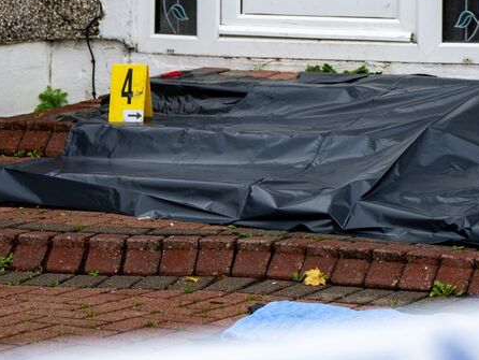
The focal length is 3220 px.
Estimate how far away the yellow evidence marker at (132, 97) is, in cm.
1043.0
